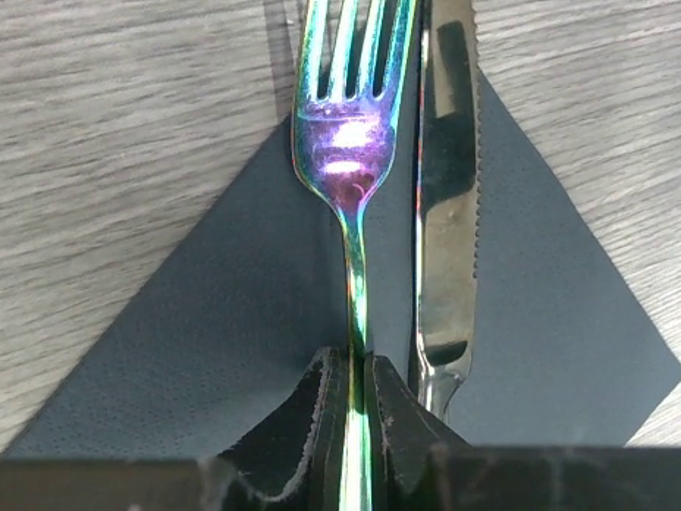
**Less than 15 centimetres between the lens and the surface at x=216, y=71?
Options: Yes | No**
Yes

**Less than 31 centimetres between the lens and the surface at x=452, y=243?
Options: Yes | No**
Yes

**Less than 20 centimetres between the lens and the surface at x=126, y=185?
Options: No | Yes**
Yes

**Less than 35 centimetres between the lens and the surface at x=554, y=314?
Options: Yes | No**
Yes

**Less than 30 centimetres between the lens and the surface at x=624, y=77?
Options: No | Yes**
Yes

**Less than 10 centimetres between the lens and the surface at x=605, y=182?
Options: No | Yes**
No

